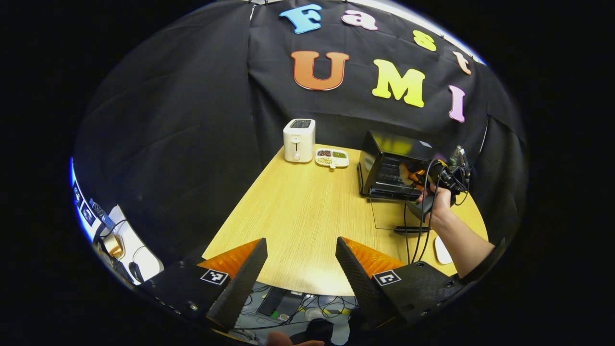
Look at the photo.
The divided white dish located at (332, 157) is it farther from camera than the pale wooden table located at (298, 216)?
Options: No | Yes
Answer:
Yes
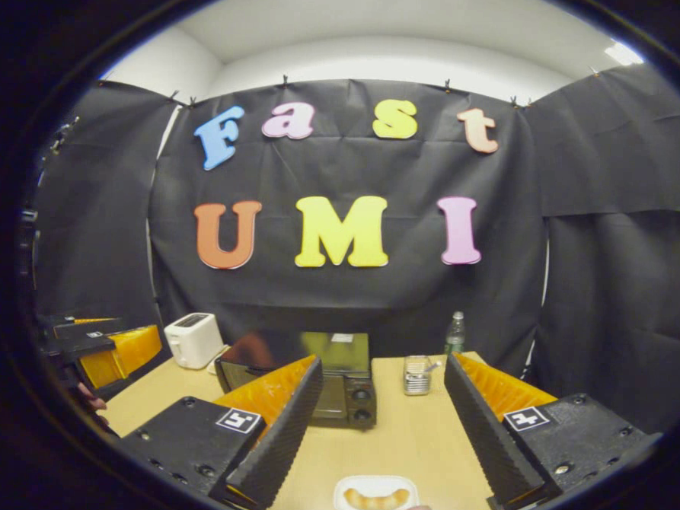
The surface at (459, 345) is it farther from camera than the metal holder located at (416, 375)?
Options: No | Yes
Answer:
Yes
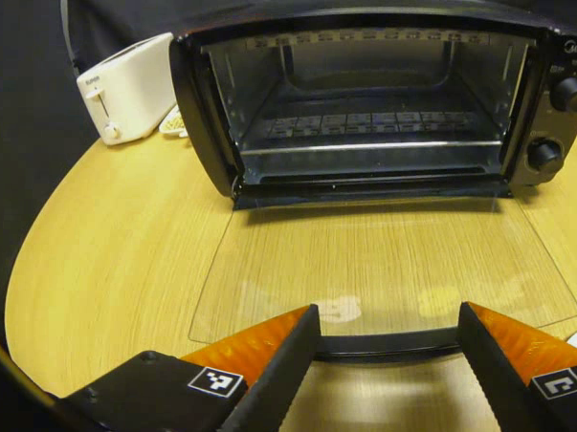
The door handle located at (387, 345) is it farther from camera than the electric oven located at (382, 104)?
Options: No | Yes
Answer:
No
